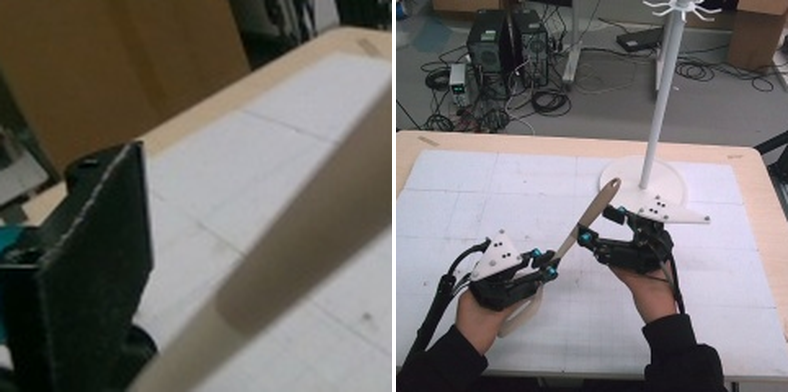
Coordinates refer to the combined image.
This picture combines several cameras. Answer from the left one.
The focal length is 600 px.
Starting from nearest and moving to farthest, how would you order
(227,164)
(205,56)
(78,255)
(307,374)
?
(78,255) < (307,374) < (227,164) < (205,56)

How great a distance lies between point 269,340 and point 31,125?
1.64 m

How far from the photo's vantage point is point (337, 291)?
0.34 metres

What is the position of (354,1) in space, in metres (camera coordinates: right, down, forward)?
(0.374, -0.459, 1.349)

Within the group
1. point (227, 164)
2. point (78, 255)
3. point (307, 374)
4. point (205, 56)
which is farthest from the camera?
point (205, 56)

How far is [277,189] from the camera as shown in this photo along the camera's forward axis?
0.45 m

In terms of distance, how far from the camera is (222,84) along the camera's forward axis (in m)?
2.04

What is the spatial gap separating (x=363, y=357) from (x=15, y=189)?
5.953ft

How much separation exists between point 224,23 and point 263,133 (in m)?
1.53

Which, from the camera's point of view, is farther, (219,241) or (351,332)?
(219,241)

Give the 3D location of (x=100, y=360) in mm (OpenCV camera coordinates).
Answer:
(-13, 23, 87)

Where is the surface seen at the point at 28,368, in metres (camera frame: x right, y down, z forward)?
(-0.019, 0.020, 0.074)

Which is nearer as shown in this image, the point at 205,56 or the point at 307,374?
the point at 307,374

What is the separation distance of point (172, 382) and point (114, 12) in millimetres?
1779

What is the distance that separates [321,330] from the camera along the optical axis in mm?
317

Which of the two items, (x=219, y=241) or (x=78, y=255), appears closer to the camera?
(x=78, y=255)

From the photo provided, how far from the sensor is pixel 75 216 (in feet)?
0.27

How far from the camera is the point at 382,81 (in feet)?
1.74

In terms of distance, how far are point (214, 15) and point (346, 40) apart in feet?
4.34

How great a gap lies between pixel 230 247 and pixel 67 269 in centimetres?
33.5

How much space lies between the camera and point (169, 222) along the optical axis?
1.518 feet

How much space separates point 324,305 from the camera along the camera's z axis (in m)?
0.33

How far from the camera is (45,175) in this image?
201.3cm
